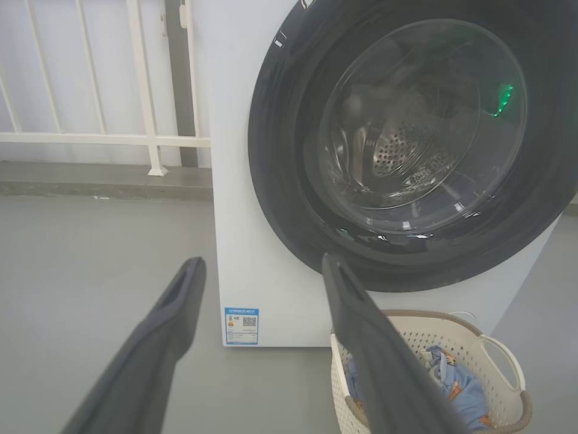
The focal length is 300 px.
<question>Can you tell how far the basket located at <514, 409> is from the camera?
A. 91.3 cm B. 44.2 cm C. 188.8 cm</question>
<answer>B. 44.2 cm</answer>
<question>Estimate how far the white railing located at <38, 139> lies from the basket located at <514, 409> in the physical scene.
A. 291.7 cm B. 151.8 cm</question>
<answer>B. 151.8 cm</answer>
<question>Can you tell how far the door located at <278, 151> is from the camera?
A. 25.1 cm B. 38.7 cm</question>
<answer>B. 38.7 cm</answer>
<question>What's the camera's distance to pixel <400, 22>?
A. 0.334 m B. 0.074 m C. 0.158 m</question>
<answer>A. 0.334 m</answer>
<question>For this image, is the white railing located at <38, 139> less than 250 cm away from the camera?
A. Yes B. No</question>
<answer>A. Yes</answer>
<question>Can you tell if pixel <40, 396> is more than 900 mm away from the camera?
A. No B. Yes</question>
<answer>A. No</answer>
